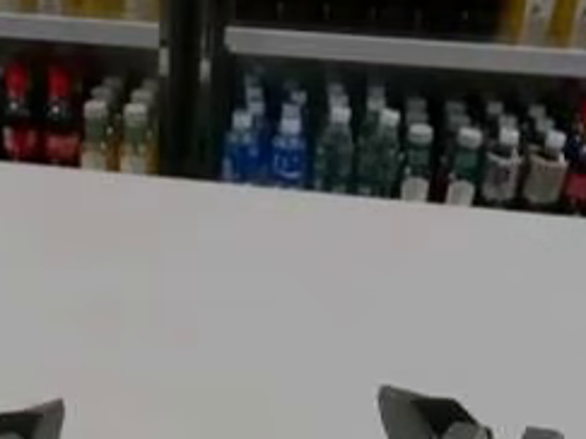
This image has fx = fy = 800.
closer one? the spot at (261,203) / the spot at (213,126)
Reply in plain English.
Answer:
Pretty sure it's the spot at (261,203).
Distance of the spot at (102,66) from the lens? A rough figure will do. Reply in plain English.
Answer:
Maybe 58 inches.
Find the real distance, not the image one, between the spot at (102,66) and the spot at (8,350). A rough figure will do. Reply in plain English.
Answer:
Estimated: 45 inches.
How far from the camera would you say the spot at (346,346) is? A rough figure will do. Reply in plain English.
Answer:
About 18 inches.
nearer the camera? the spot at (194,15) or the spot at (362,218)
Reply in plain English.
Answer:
The spot at (362,218) is nearer.
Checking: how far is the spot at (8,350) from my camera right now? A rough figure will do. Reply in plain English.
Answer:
Roughly 17 inches from the viewpoint.
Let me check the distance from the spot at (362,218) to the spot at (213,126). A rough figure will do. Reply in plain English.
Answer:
approx 30 inches
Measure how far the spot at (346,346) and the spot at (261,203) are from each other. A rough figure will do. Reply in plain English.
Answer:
Close to 6 inches.
